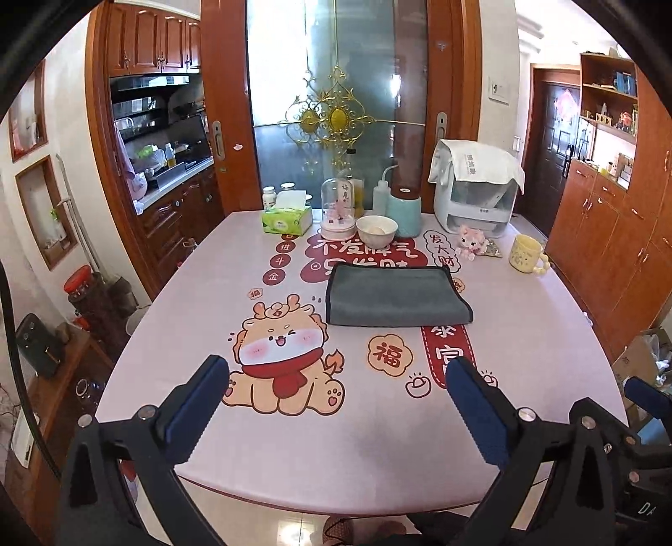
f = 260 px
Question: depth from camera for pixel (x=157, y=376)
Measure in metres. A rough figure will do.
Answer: around 0.39 metres

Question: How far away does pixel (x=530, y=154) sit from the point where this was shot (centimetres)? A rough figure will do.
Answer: around 229 centimetres

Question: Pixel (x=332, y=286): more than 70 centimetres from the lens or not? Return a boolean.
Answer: false

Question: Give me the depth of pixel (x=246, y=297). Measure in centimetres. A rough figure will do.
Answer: around 56 centimetres

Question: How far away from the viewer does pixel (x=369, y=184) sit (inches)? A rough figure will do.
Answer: around 33 inches

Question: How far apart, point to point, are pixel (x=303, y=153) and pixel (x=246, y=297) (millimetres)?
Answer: around 578 millimetres

